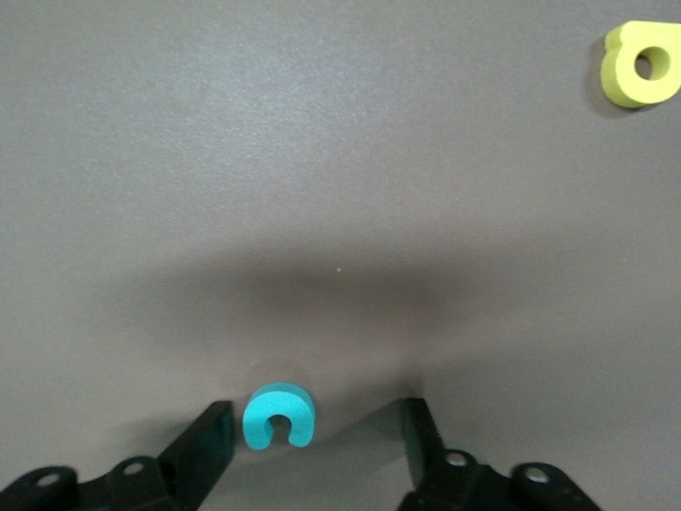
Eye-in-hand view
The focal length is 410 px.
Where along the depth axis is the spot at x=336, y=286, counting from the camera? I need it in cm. 14.3 cm
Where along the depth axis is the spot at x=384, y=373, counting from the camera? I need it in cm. 14.9 cm
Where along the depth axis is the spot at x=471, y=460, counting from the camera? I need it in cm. 11.0 cm
